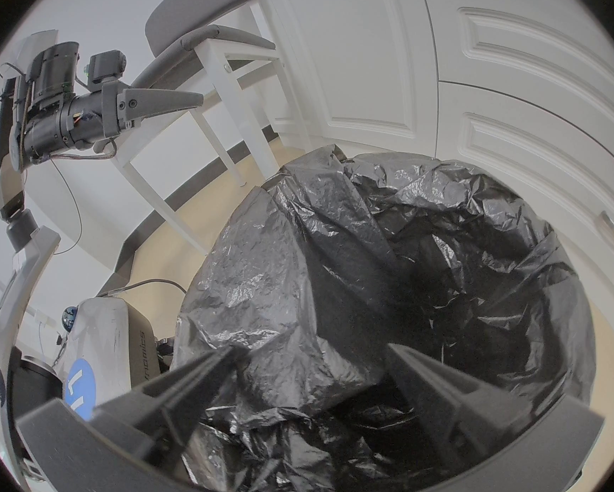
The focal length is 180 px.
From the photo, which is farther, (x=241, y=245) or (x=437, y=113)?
(x=437, y=113)

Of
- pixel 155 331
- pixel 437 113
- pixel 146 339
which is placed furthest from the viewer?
pixel 155 331

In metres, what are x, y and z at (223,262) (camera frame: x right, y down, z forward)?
(-0.053, 0.010, 0.110)

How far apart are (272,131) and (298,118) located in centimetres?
58.5

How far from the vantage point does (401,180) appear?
0.366 ft

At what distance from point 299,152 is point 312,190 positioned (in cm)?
78.4

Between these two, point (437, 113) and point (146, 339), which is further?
point (437, 113)

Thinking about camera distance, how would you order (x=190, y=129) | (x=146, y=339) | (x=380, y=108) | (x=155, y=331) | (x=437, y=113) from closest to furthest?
(x=146, y=339), (x=437, y=113), (x=380, y=108), (x=155, y=331), (x=190, y=129)

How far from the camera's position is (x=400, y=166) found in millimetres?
115

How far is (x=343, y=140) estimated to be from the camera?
0.544 m

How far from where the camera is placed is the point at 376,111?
1.228 ft

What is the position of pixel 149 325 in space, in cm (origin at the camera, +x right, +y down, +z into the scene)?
(-24.1, 11.8, 21.0)

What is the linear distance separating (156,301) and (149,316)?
2.31 inches

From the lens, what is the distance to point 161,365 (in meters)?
0.195

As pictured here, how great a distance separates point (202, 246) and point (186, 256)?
133 millimetres

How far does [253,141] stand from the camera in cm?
26.4

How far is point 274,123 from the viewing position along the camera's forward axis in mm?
806

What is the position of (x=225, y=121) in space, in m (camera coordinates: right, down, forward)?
(-0.444, -0.691, 0.853)

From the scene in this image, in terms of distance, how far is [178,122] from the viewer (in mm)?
703

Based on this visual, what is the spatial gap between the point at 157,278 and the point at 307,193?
29.97 inches

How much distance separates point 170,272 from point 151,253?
0.986ft

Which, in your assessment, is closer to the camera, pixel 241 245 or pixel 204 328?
pixel 204 328

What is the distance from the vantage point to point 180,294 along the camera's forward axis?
0.481 metres
